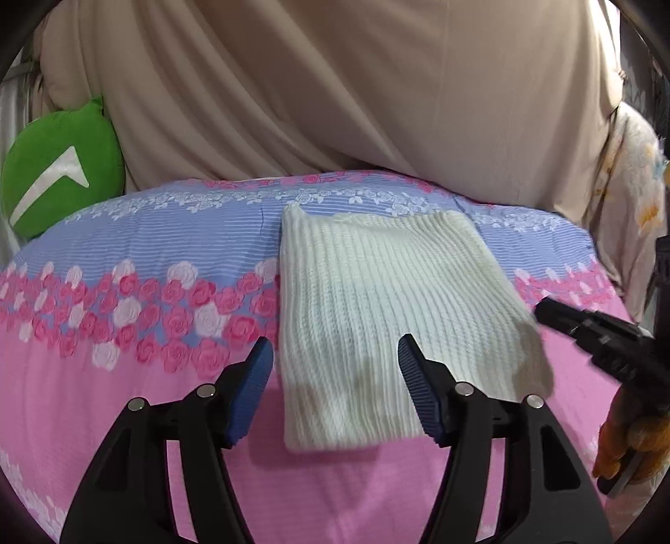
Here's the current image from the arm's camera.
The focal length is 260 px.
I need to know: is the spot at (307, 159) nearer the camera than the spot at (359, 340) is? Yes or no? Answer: No.
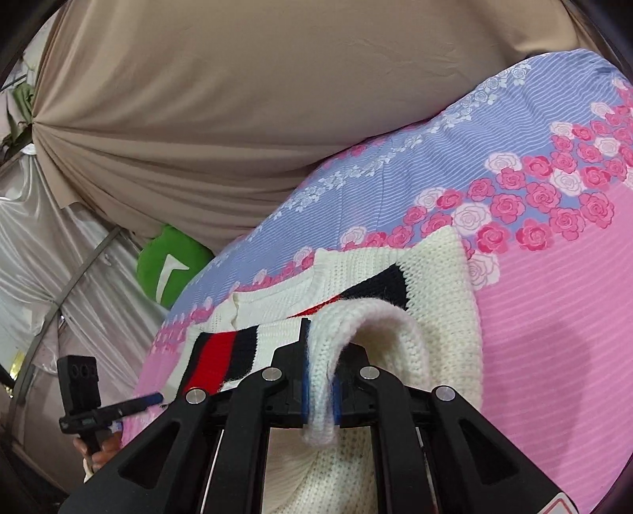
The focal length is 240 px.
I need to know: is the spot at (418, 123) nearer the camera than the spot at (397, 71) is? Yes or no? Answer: No.
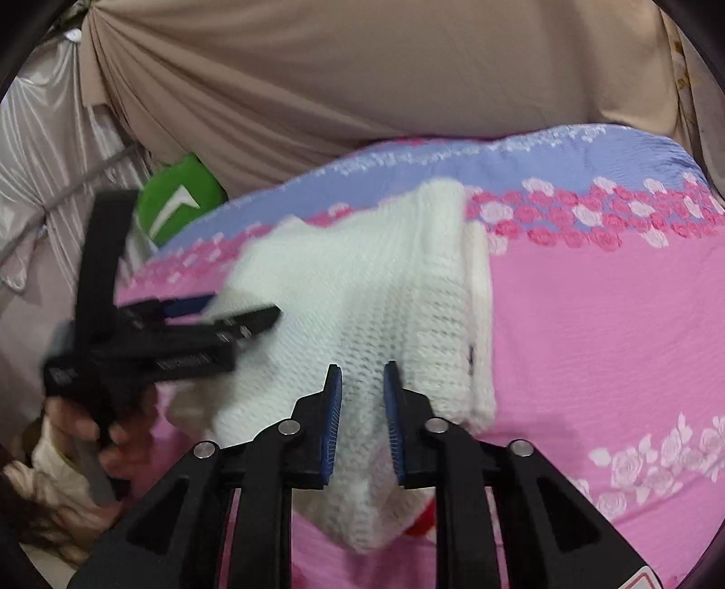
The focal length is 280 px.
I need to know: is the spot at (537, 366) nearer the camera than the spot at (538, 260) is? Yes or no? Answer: Yes.
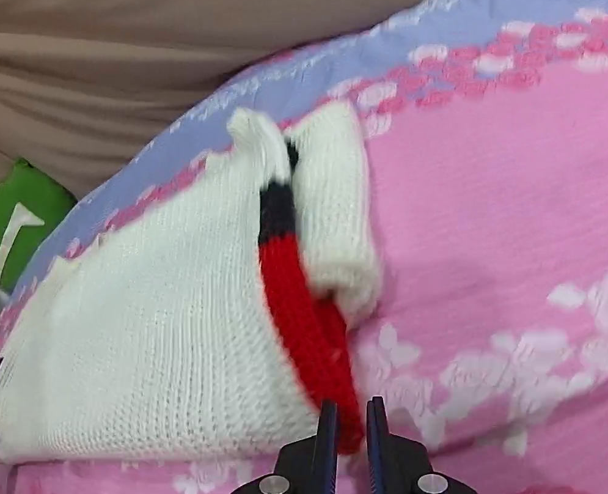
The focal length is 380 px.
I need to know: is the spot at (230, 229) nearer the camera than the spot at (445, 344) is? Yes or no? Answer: No.
